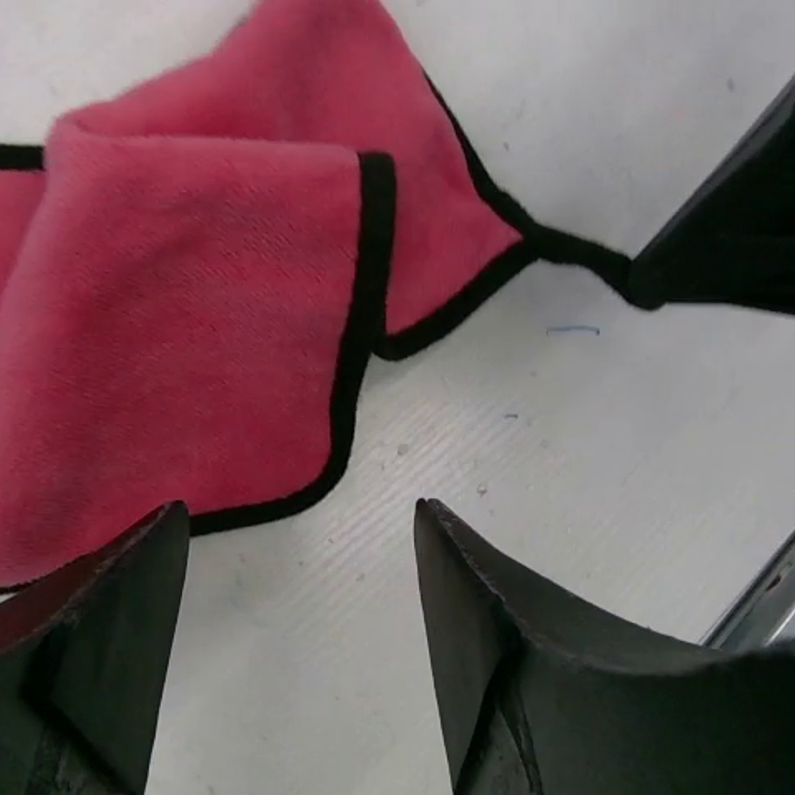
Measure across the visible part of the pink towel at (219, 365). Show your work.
Physical size ~ 14.2 cm
Opposite edges: (110, 102), (281, 515)
Size in the image = sqrt((281 - 110)**2 + (515 - 102)**2) = 447 px
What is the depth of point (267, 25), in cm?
20.0
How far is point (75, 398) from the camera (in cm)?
18.7
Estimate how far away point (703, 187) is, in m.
0.178
